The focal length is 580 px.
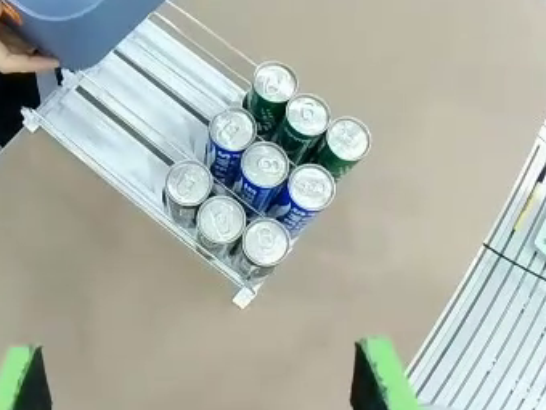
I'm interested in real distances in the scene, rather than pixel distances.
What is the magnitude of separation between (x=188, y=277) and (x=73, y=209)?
0.17 metres

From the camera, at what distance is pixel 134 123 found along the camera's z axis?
2.432 feet

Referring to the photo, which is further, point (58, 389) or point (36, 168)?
point (36, 168)

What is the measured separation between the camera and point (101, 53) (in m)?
0.48

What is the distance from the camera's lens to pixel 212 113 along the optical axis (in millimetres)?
764

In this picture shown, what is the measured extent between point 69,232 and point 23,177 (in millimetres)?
98

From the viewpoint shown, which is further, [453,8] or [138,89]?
[453,8]

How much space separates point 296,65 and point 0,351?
0.56m

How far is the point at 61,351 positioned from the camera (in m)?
0.66

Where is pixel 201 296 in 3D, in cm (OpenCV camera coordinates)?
(-8.7, 11.4, 70.7)

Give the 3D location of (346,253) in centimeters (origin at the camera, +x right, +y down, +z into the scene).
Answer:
(9.6, 6.3, 75.3)

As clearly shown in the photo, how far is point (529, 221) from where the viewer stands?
3.174ft

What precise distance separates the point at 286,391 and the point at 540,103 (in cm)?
60.0

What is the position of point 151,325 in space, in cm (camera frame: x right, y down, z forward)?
(-14.6, 14.9, 68.8)

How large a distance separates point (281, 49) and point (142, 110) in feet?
0.72

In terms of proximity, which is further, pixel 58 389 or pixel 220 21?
pixel 220 21

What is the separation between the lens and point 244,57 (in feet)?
2.61

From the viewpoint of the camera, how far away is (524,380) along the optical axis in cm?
89.5

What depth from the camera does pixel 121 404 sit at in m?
0.66

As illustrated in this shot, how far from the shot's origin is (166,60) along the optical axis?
774 millimetres

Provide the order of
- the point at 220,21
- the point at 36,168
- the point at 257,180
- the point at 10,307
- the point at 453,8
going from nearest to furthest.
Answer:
the point at 257,180 → the point at 10,307 → the point at 36,168 → the point at 220,21 → the point at 453,8

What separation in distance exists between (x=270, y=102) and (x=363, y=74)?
0.797 feet

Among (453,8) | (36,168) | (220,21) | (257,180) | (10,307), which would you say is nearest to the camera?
(257,180)
